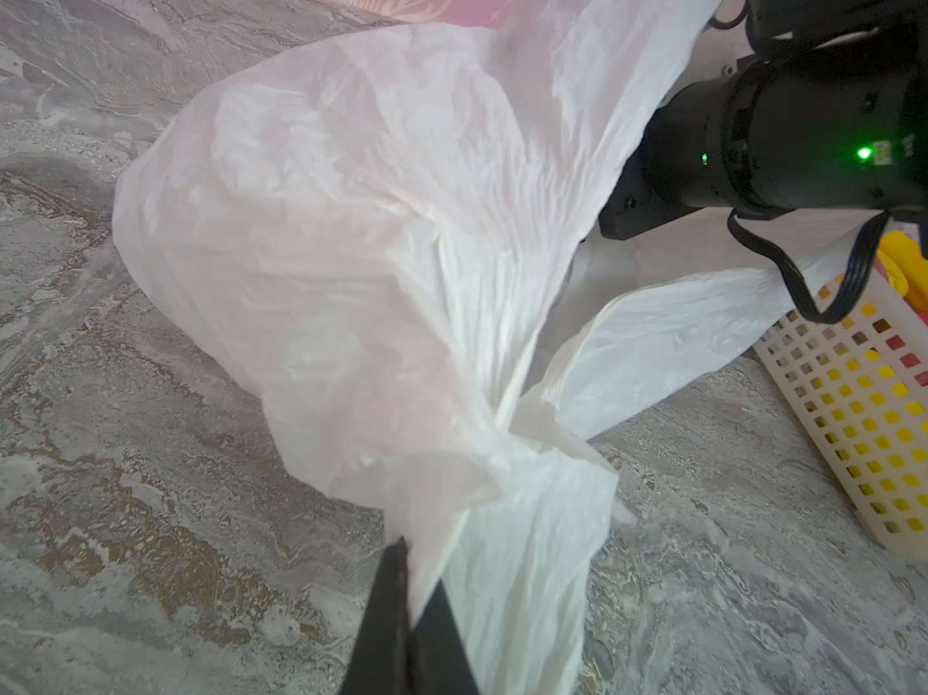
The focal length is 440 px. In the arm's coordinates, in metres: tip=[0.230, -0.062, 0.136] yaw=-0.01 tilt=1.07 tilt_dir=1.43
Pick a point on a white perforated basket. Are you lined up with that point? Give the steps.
White perforated basket: pixel (903, 432)
Spot straight below the gripper: (336, 602)
Offset right in the image: about 0.317 m
Offset up in the image: about 0.076 m
Image right, in the arm's axes = (cos(yaw), sin(yaw)) = (cos(-0.01), sin(-0.01)) = (1.000, -0.010)
Image up, in the arm's axes = (-sin(yaw), cos(yaw)) = (0.010, 1.000)
Move = offset right * image right + offset up * image up = 0.317 * (1.000, -0.010) + 0.076 * (0.010, 1.000) = (0.318, 0.073) m
Goal = tip + move = (0.230, -0.062) + (0.318, 0.073) = (0.548, 0.011) m
Distance to move = sqrt(0.318^2 + 0.073^2) = 0.326 m
Lined up (within 0.02 m)? 0.326 >= 0.02, so no
